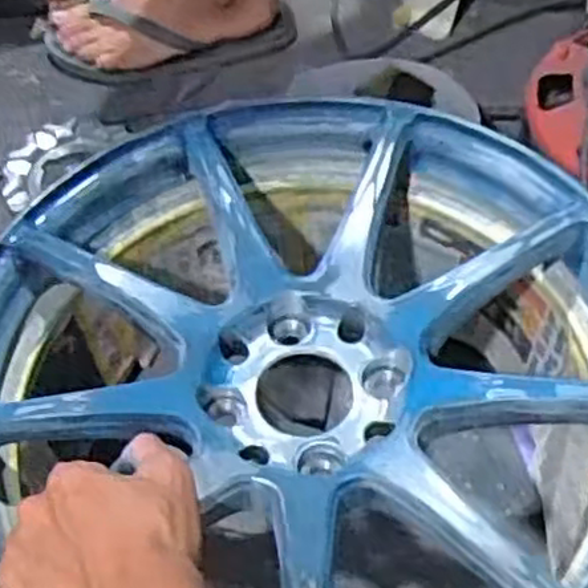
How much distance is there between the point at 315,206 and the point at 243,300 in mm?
142

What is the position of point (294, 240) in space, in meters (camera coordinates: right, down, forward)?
(0.000, -0.041, 0.697)

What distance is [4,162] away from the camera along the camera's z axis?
2.815ft

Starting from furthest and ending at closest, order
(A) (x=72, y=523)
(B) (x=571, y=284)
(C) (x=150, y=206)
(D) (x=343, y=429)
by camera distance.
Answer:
1. (C) (x=150, y=206)
2. (B) (x=571, y=284)
3. (D) (x=343, y=429)
4. (A) (x=72, y=523)

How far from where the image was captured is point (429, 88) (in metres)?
0.80

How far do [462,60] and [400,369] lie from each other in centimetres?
50.2

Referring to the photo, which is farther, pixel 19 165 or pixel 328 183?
pixel 19 165

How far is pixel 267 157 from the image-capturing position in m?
0.64

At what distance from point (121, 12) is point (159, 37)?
4.5 centimetres

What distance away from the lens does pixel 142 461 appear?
1.500 feet

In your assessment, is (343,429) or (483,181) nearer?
(343,429)

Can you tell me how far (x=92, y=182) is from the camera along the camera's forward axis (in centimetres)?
59.7

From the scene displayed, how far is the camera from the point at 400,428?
0.50 m

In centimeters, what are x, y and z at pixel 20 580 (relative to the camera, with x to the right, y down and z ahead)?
(-13.2, 13.8, 41.5)

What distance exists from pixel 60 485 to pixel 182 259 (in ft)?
0.94

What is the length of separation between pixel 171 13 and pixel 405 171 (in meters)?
0.40

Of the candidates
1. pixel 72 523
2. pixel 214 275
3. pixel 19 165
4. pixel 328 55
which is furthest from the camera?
pixel 328 55

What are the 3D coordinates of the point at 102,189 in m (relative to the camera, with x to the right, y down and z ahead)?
(-0.128, -0.070, 0.600)

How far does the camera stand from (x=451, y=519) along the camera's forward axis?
17.76 inches

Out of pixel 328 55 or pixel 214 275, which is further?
pixel 328 55

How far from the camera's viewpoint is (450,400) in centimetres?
49.9

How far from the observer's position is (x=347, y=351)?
1.819 ft
